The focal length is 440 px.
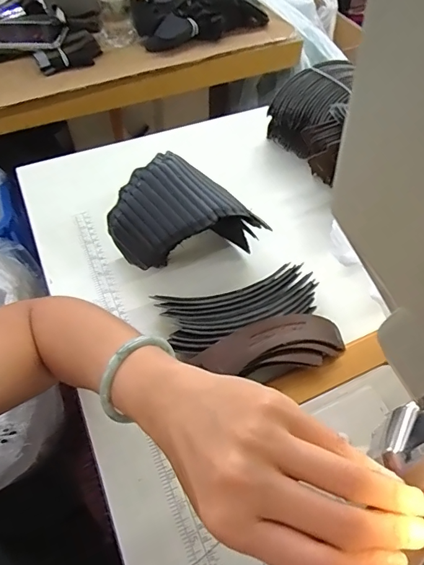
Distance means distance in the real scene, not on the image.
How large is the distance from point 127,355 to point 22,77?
22.66 inches

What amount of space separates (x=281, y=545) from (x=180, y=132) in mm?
556

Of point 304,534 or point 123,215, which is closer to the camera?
point 304,534

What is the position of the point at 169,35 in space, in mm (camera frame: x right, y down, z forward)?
(-68, -395, 700)

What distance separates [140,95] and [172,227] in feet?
1.272

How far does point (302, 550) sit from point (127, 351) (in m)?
0.157

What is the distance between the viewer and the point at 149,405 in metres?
0.242

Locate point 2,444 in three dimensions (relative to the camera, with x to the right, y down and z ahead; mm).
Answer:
(-214, 166, 450)

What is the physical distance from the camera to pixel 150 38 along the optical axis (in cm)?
69.5

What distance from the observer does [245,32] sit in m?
0.751

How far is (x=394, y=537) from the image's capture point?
0.182 m

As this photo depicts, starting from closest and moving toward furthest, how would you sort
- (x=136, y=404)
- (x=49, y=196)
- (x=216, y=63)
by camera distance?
(x=136, y=404)
(x=49, y=196)
(x=216, y=63)

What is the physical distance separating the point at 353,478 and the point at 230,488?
5.0cm

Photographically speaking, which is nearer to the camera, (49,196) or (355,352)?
(355,352)

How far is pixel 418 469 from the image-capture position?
0.207m

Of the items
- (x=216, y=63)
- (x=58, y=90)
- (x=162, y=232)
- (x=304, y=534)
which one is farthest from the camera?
(x=216, y=63)

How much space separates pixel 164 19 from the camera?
69.3cm

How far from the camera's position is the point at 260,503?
17.4 centimetres

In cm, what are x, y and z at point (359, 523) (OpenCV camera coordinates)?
(5.8, 9.5, 17.2)

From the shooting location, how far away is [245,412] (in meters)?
0.193

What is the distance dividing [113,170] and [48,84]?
0.652 ft

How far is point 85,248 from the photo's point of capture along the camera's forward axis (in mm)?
510
